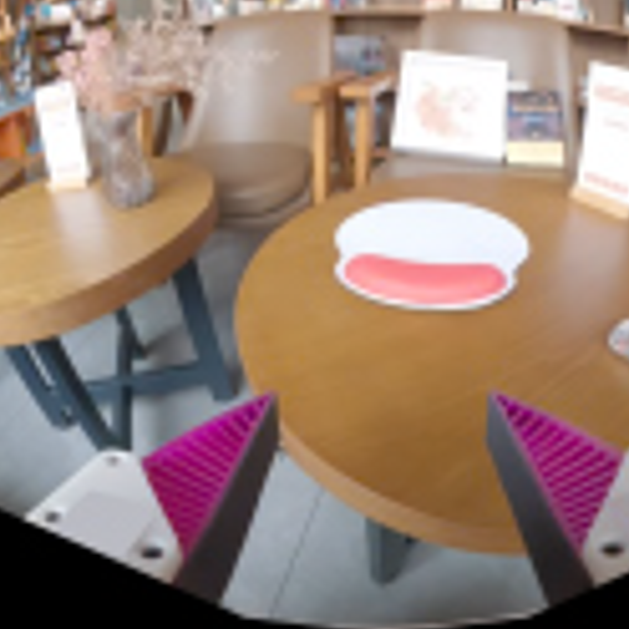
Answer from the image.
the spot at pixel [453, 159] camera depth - 103.1 cm
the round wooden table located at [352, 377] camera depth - 36.5 cm
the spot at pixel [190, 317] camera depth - 88.4 cm
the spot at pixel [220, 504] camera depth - 10.1 cm
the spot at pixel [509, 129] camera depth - 100.0 cm
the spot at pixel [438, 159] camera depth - 103.4 cm
